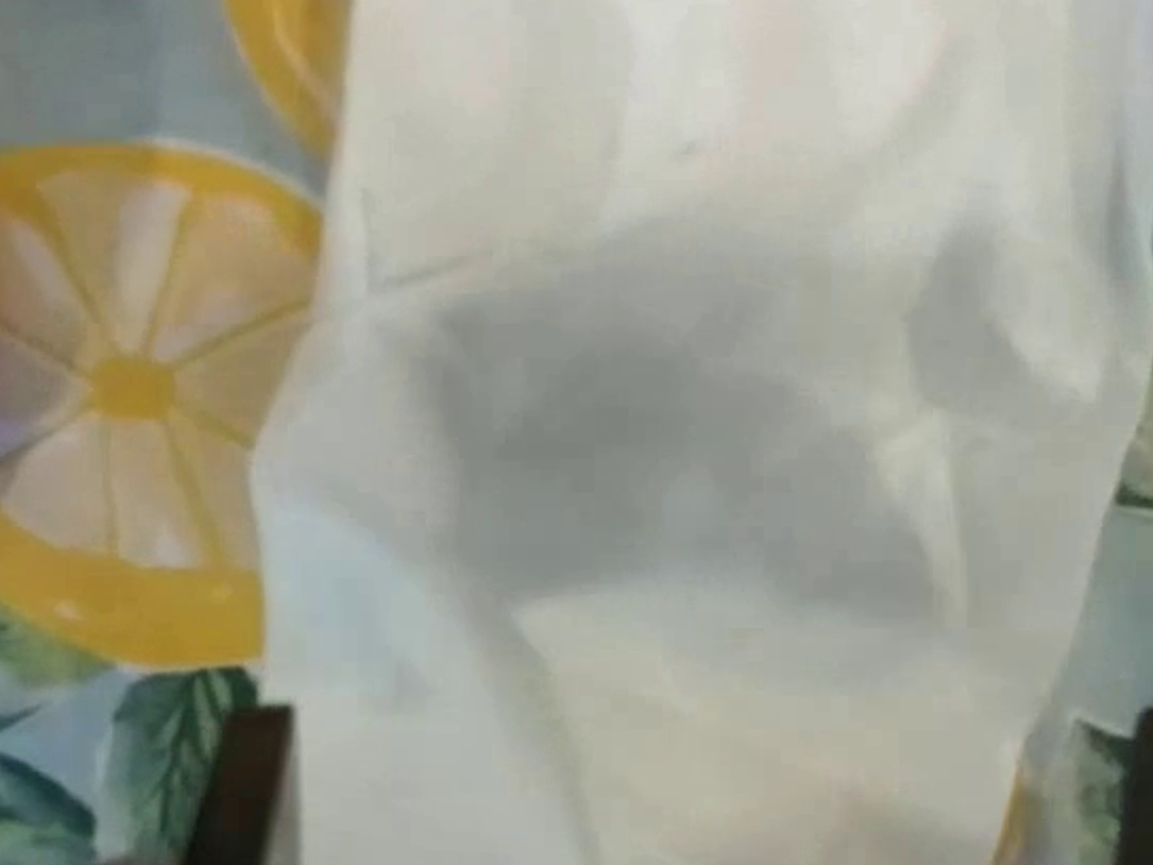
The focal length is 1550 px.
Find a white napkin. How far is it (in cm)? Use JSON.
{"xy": [692, 443], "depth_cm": 20.1}
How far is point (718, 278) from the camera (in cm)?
19.2
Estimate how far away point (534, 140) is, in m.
0.184
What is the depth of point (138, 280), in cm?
20.6
